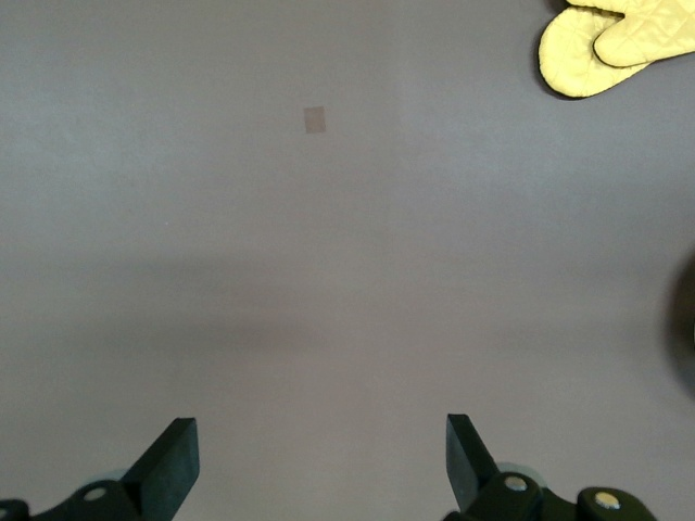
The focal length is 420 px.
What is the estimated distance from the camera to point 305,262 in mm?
527

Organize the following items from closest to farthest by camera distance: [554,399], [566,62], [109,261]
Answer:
[566,62], [109,261], [554,399]

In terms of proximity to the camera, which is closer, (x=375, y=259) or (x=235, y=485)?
(x=375, y=259)

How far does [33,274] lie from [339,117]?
431 millimetres

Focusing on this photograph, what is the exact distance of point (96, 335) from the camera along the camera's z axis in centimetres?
54.1

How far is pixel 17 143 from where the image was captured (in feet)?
1.644

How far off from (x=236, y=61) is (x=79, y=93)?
0.623 ft

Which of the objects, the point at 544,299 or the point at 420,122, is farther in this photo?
the point at 544,299

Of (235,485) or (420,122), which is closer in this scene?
(420,122)

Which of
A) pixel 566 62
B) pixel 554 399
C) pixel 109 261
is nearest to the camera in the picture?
pixel 566 62

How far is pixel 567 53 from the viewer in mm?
485

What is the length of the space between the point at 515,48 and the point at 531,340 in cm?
36.1

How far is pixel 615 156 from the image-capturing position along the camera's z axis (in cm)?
51.2

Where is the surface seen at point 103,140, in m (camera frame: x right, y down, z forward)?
(-0.297, -0.150, 0.502)

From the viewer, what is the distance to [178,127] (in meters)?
0.500

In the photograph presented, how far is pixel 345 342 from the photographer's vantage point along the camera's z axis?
1.788 ft

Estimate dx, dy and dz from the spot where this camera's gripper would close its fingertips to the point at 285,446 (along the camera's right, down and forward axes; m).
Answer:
(-0.079, 0.184, 0.405)

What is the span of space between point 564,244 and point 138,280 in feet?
1.770

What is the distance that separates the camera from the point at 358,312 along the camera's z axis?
21.19 inches

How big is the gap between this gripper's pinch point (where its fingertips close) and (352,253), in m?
0.370

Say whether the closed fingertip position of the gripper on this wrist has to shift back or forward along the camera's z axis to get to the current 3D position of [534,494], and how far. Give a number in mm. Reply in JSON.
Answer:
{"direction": "back", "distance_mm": 65}

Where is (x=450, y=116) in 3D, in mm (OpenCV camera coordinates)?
(119, -178, 502)

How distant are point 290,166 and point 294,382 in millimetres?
278

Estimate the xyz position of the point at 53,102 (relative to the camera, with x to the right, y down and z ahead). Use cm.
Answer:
(-35.2, -19.3, 49.4)

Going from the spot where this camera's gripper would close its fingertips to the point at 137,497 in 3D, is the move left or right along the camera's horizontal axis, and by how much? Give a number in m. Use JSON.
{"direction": "left", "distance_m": 0.047}

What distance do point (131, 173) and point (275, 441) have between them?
0.391 meters

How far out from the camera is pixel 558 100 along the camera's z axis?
0.501 m
